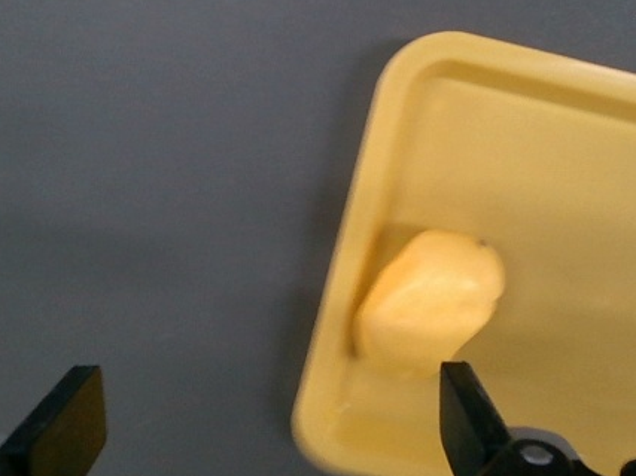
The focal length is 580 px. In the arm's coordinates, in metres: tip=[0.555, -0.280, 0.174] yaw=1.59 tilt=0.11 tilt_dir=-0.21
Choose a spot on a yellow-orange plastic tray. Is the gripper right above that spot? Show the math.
Yellow-orange plastic tray: at (624, 192)
Going straight down, the gripper lands at: (300, 230)
Offset right in the image ≈ 0.186 m
Offset up in the image ≈ 0.021 m
Image right, in the arm's axes = (cos(yaw), sin(yaw)) = (cos(1.59), sin(1.59)) = (-0.019, 1.000)
Image up, in the arm's axes = (-sin(yaw), cos(yaw)) = (-1.000, -0.019)
Move = offset right × image right + offset up × image up = 0.186 × (-0.019, 1.000) + 0.021 × (-1.000, -0.019) = (-0.025, 0.186) m
Goal = tip + move = (0.555, -0.280) + (-0.025, 0.186) = (0.530, -0.094) m
Length of the move = √((-0.025)² + 0.186²) = 0.188 m
Lined up (within 0.02 m)? 0.188 ≥ 0.02, so no
